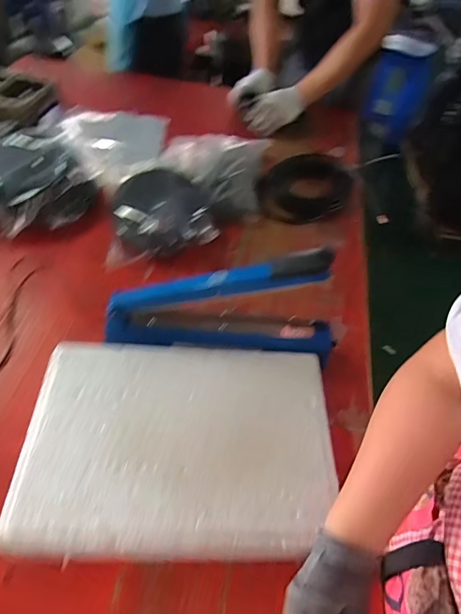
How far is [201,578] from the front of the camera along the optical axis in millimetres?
511

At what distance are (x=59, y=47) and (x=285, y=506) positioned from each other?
2554 millimetres

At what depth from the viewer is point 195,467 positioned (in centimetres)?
54.6

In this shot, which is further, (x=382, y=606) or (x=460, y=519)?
(x=382, y=606)

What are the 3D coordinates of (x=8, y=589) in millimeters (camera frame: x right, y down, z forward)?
(-277, 352, 505)

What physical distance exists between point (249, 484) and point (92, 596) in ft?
0.769

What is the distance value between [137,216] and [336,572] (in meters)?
0.751

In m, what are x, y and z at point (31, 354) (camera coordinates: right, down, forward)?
(-0.334, 0.079, 0.681)

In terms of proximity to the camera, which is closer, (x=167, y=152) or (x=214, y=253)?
(x=214, y=253)

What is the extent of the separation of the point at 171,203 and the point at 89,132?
455 mm

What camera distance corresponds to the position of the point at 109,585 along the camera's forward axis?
0.508 meters

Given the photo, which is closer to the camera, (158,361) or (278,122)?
(158,361)

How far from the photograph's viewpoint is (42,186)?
86.2 cm

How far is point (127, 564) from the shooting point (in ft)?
1.700

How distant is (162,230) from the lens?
2.770ft

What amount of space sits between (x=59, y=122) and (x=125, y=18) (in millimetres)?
882

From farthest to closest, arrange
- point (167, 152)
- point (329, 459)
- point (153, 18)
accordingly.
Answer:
point (153, 18)
point (167, 152)
point (329, 459)

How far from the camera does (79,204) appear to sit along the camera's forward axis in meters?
0.879

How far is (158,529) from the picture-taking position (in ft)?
1.630

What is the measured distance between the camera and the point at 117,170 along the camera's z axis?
3.344 ft

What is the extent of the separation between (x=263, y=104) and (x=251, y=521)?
1.085 meters

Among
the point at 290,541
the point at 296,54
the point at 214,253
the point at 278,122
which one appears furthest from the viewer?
the point at 296,54

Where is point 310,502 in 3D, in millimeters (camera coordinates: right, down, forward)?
(103, 255, 527)
